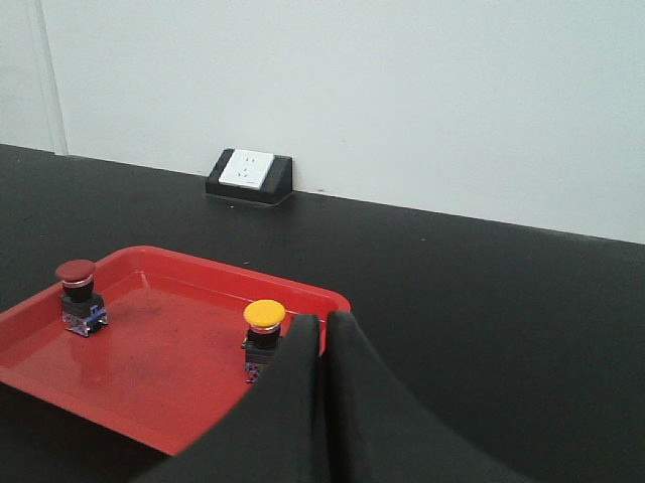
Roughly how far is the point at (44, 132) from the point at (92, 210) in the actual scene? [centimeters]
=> 43.5 cm.
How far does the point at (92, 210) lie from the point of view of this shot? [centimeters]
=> 87.4 cm.
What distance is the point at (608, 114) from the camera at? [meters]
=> 0.756 m.
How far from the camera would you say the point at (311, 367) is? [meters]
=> 0.091 m.
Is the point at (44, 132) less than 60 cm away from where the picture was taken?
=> No.
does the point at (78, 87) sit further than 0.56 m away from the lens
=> Yes.
